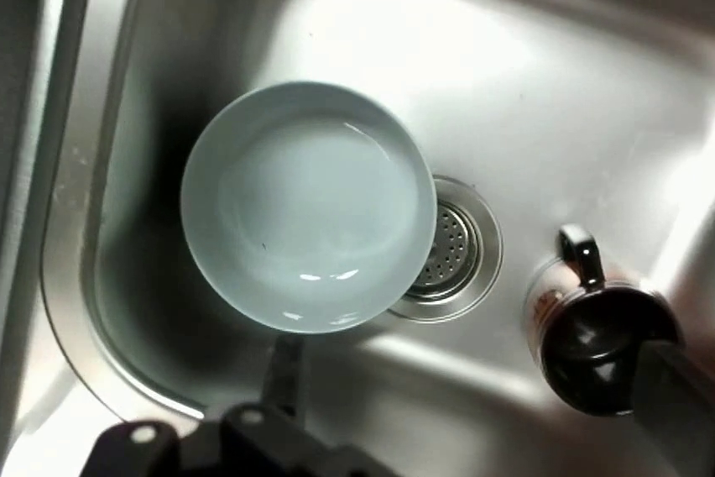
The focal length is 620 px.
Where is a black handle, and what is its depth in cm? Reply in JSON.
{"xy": [579, 250], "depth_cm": 40.2}
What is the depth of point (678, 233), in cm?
47.0
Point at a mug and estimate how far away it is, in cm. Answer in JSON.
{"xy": [597, 313], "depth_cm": 39.9}
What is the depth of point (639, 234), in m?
0.474
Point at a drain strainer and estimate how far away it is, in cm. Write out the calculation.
Position in the image: (445, 275)
Edges: (435, 297), (464, 214)
Size in the image = √((464 − 435)² + (297 − 214)²) = 88 px
Physical size ≈ 7.2 cm
Distance from the camera = focal length × physical size ÷ size in the image = 620 × 7.2 ÷ 88 = 50.7 cm
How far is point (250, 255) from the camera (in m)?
0.497
